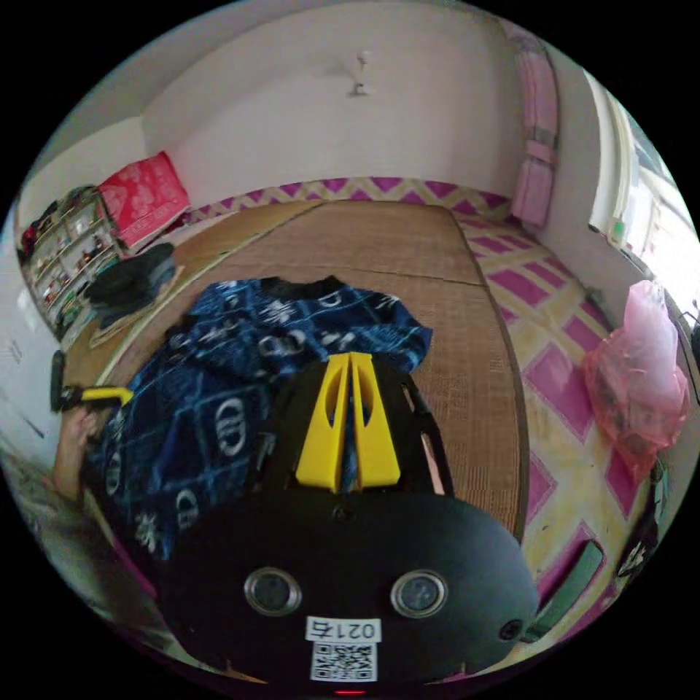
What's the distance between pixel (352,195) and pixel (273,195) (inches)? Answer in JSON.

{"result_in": 28.2}

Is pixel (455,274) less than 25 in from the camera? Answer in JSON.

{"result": true}

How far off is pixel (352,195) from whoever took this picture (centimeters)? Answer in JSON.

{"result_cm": 128.1}

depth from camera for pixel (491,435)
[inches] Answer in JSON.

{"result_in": 8.7}

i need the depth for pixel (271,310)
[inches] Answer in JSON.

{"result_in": 15.8}

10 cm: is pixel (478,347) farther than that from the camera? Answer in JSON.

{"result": true}

